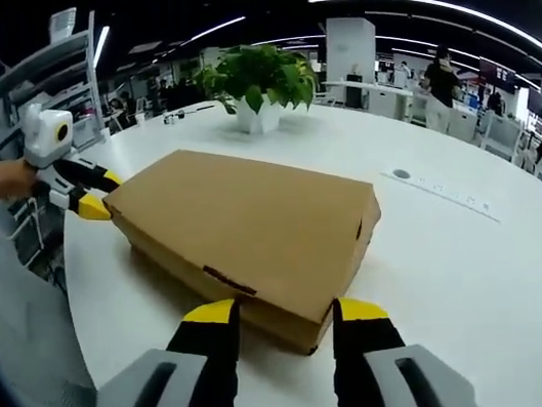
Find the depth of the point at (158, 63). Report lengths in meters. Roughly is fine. Around 4.80 m
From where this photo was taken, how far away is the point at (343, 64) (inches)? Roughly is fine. Around 174 in
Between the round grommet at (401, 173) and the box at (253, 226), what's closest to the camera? The box
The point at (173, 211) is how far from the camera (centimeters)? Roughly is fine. Around 18 cm
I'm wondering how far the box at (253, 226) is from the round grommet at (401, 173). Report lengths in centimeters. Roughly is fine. Around 38 cm
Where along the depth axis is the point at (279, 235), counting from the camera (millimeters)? Around 149 mm
